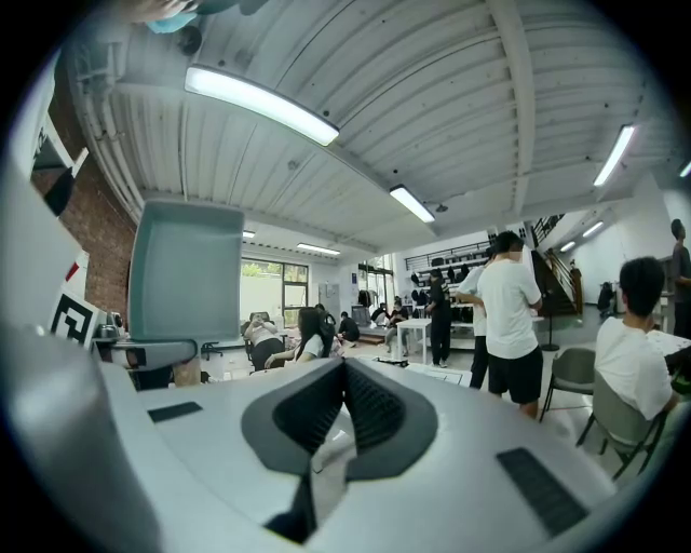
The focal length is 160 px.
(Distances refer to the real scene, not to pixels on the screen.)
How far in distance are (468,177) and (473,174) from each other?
101mm

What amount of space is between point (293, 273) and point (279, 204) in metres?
2.86

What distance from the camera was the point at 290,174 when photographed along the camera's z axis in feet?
6.47

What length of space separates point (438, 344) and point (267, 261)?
489.2 centimetres

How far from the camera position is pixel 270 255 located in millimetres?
4724

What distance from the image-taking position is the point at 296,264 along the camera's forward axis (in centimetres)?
521.7

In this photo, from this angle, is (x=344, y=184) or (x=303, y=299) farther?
(x=303, y=299)

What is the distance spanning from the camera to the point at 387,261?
17.016 feet

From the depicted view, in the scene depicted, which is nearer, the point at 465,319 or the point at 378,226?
the point at 465,319

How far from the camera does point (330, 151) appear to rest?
56.69 inches

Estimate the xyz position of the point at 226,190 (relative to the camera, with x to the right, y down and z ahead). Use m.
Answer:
(-1.935, -1.367, 2.062)

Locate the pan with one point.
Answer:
(184, 277)

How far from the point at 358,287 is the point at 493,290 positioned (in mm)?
4435

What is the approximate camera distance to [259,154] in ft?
5.14

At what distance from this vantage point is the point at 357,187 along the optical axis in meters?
2.33

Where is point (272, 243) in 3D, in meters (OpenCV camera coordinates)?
(-2.145, -0.934, 4.369)

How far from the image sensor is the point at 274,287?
15.744ft

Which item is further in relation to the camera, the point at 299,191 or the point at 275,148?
the point at 299,191
